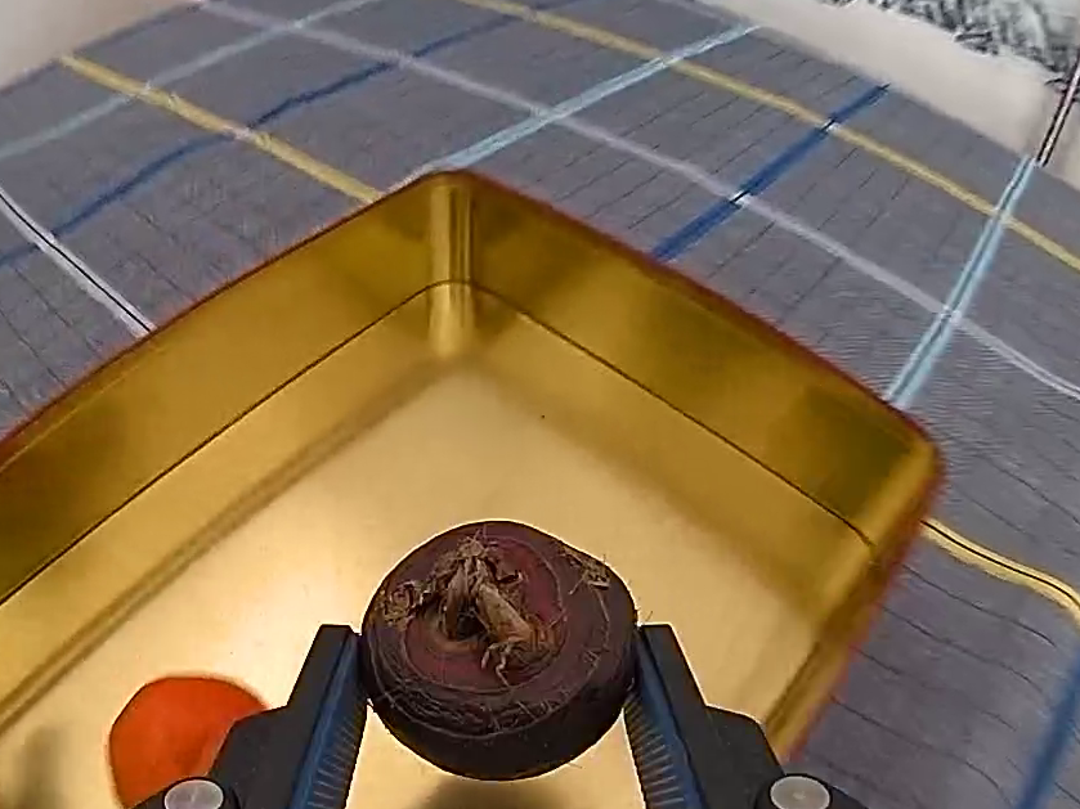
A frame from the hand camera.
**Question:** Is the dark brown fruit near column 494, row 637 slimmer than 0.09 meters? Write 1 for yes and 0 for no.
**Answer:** 1

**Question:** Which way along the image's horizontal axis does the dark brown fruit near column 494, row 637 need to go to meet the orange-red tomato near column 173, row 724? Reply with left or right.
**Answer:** left

